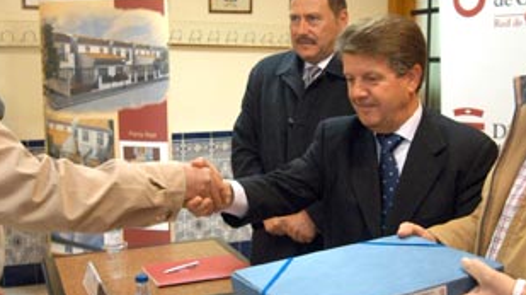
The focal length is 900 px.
Query: How far is the navy blue tie at <387, 173> from where the picture was taken? Report lengths in centimetres. Round it. Spell it out.
Result: one hundred ninety-seven centimetres
Query: The navy blue tie at <387, 173> and the blue document folder at <354, 283>: distance? Report lengths in centimetres. Round it. Spell it out.
Result: fifty-five centimetres
Query: What's the camera's distance to the blue document folder at <354, 283>? Report lengths in centimetres. Round it. Spell it out.
Result: one hundred forty-six centimetres
Query: What is the depth value of the spot at pixel <361, 96>? Report lengths in centimetres. Round it. Spell it out.
Result: one hundred ninety-seven centimetres
Query: Estimate how far from the lens the spot at pixel <325, 69> is. Report lengths in centimetres. Round it. Spell it out.
Result: two hundred sixty-seven centimetres
Query: Range to the spot at pixel <433, 140>? Report lengths in centimetres. Round it. Spell it out.
Result: one hundred ninety-three centimetres
